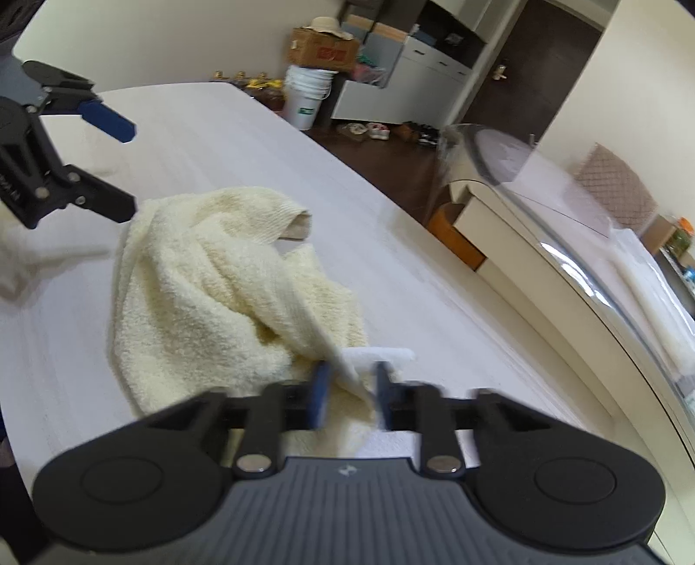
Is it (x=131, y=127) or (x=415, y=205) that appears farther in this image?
(x=415, y=205)

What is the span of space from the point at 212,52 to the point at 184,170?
67.81 inches

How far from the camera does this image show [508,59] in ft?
7.391

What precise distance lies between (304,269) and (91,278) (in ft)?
0.456

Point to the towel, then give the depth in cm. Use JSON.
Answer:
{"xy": [209, 287], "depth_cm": 13.9}

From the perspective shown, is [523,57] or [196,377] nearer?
[196,377]

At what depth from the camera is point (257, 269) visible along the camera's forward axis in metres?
0.147

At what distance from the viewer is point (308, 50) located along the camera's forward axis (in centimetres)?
147.1

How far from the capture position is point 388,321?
0.743ft

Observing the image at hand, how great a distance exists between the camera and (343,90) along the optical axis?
1822 mm

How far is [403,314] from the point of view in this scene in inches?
9.32

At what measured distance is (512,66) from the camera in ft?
7.408

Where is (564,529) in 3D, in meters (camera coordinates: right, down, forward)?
(0.035, 0.039, 0.032)

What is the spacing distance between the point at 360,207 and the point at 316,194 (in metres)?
0.046

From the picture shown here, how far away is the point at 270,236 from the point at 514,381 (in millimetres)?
216

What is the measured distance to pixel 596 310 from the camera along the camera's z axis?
0.731ft

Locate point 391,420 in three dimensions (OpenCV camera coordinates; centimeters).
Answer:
(1.3, 3.9, 9.2)

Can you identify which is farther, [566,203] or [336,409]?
[566,203]
